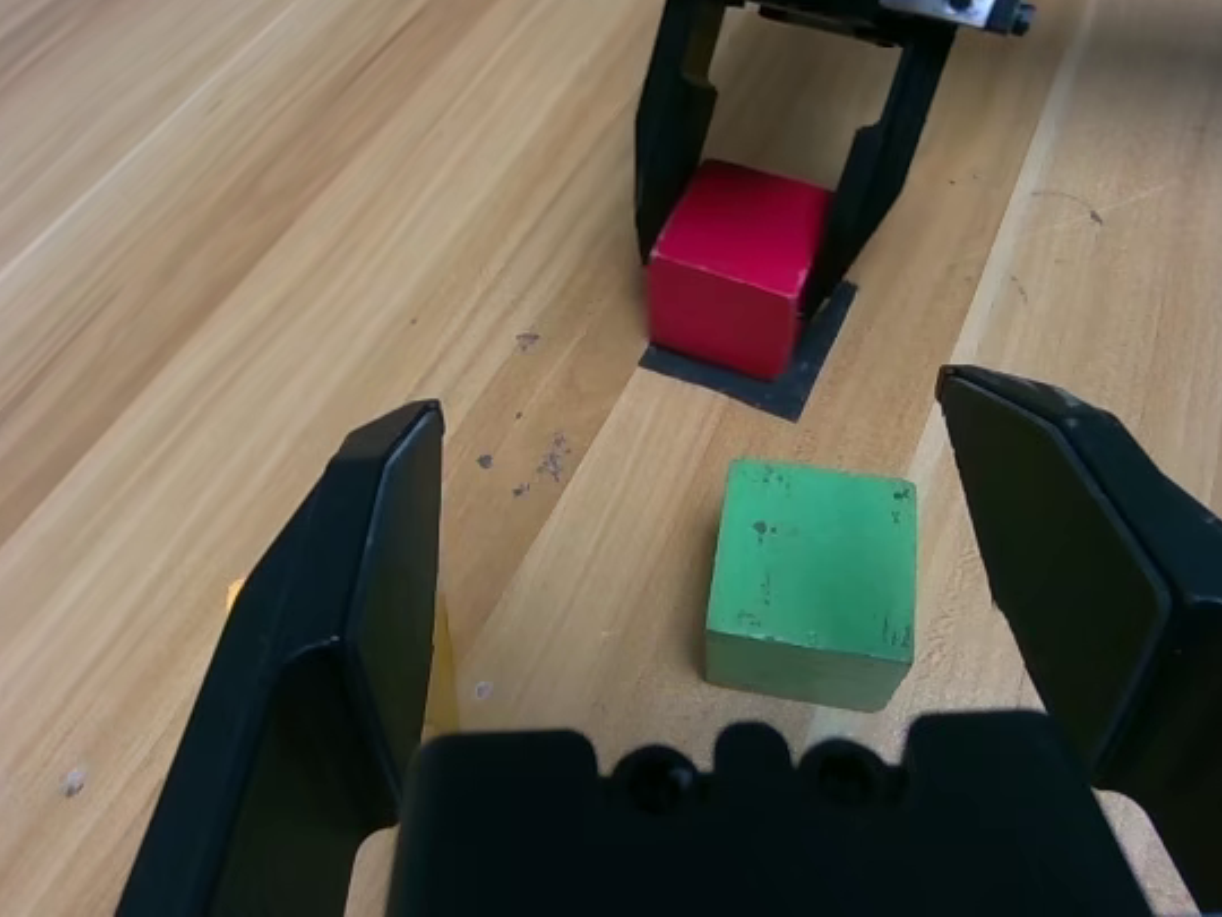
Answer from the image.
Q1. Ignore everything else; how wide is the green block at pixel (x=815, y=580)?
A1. Around 4.1 cm across.

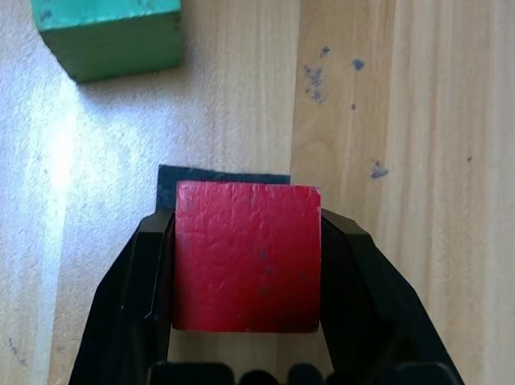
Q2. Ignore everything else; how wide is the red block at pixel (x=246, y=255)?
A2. Around 3.8 cm across.

